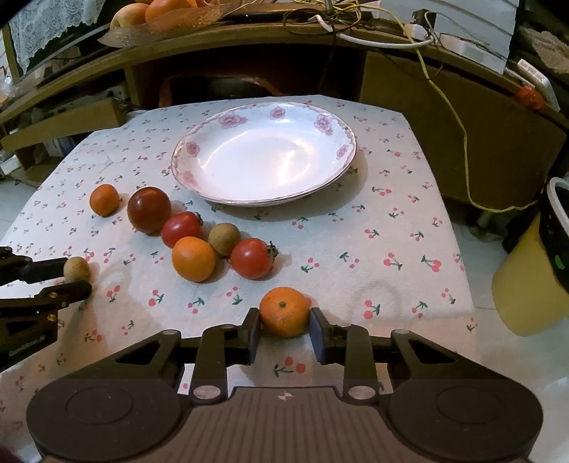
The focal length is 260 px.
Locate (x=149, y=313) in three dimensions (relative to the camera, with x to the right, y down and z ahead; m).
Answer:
(-0.103, 0.047, 0.175)

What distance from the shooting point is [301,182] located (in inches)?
9.31

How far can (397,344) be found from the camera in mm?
80

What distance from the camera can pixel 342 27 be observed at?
269 mm

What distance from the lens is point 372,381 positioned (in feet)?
0.198

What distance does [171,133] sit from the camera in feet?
1.080

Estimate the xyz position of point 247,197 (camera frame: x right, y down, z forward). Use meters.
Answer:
(-0.035, -0.048, 0.231)

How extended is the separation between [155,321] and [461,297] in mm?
230

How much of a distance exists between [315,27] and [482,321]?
61.7 centimetres

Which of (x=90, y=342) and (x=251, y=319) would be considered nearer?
(x=251, y=319)

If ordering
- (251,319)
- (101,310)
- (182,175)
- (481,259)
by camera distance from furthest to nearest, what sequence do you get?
(481,259) > (182,175) > (101,310) > (251,319)

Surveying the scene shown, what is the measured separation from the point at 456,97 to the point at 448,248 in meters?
0.284

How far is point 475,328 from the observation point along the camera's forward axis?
152mm

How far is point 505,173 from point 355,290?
0.442 meters

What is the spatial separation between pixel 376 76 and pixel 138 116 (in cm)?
40.9

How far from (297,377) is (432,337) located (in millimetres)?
94

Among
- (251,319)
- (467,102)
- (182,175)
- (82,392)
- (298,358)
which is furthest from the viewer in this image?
(467,102)

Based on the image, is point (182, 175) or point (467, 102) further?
point (467, 102)

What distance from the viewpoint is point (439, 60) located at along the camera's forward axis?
267 mm

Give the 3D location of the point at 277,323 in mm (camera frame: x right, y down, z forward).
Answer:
(-5, 38, 135)

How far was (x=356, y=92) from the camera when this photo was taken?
0.361m

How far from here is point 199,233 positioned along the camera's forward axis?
0.200m

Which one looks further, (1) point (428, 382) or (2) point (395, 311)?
(2) point (395, 311)
